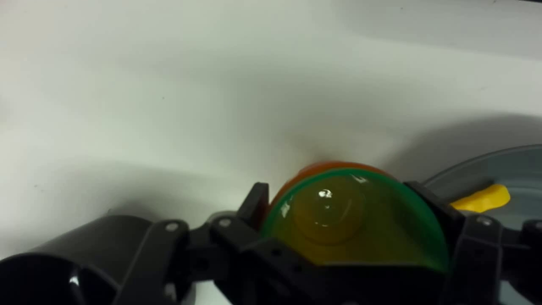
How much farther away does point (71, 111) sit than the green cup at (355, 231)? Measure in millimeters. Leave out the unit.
40
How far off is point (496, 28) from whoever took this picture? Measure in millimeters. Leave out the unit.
203
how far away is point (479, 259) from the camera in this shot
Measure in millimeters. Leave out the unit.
89
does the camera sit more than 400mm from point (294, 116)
No
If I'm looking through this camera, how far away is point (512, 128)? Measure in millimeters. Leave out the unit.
211
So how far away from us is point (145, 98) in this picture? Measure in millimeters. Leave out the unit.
227
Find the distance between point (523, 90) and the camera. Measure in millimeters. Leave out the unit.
207
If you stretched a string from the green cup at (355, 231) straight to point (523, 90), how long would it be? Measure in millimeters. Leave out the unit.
148
